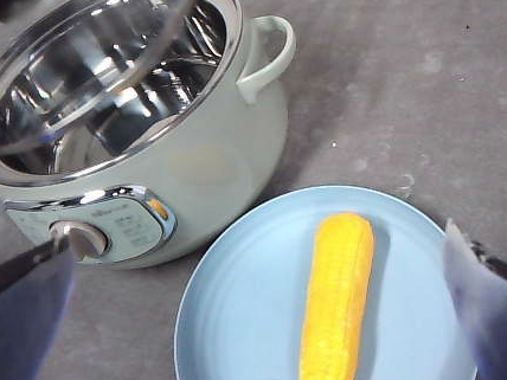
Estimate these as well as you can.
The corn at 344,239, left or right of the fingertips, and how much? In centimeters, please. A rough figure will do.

6cm right.

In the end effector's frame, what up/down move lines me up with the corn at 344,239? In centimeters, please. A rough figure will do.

12cm down.

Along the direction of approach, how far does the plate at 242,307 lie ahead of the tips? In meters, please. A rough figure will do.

Roughly 0.20m.

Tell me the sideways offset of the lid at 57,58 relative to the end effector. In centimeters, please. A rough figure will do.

19cm left.

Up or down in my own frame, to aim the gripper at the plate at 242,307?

Down.

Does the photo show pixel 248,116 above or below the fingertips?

Above.

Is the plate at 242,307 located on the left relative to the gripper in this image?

Yes.

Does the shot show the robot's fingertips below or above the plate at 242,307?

Above.

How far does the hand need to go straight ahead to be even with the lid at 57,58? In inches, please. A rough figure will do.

Roughly 15in.

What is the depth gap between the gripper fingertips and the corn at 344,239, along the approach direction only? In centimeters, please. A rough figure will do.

Roughly 20cm.

